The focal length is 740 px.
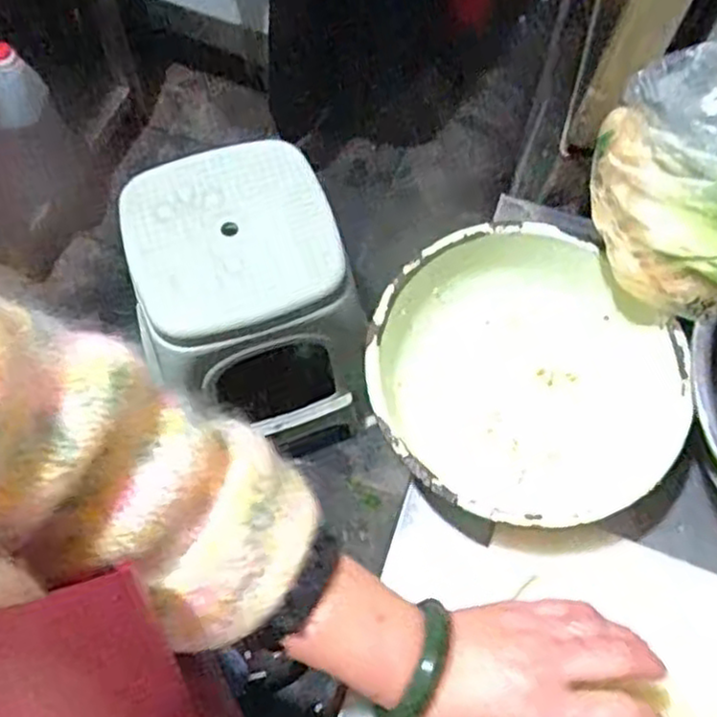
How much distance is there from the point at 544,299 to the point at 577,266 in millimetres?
36

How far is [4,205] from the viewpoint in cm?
154.3

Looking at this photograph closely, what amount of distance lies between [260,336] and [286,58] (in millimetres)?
895

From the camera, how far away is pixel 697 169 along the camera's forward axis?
18.70 inches

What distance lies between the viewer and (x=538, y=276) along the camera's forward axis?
0.603 metres

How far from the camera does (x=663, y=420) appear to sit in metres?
0.579

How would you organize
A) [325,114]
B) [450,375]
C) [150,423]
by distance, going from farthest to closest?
[325,114] → [450,375] → [150,423]

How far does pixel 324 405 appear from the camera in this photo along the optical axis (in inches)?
49.83

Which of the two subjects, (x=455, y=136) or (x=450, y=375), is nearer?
(x=450, y=375)

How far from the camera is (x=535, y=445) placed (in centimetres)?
58.9

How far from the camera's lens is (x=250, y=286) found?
1.012 metres

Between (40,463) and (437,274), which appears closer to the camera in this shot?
(40,463)

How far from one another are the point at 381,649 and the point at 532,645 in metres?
0.089

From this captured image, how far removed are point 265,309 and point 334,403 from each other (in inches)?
12.67

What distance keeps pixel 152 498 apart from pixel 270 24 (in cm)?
146.3

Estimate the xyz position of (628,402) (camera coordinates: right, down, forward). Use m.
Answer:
(0.216, 0.035, 0.591)

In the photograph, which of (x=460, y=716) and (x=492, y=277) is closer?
(x=460, y=716)

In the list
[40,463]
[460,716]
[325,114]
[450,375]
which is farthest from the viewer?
[325,114]

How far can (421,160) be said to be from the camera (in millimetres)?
1729

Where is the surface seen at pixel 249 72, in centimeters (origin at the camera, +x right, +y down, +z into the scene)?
(-24.6, -64.6, 166.5)

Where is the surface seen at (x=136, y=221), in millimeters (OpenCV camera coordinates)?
(-306, -188, 1016)

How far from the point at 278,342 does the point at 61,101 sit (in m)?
0.851

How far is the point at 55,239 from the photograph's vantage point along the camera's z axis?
66.45 inches
